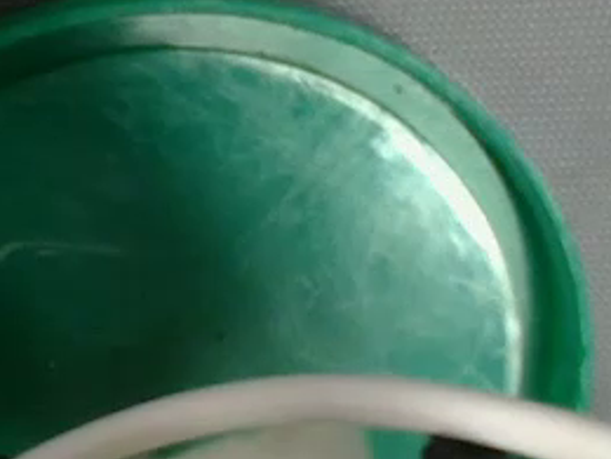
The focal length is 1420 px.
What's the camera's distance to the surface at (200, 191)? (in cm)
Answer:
~14.1 centimetres.
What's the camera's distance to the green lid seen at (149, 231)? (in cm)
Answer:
~14.2 centimetres.
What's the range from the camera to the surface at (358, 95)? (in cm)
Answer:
~14.0 centimetres.
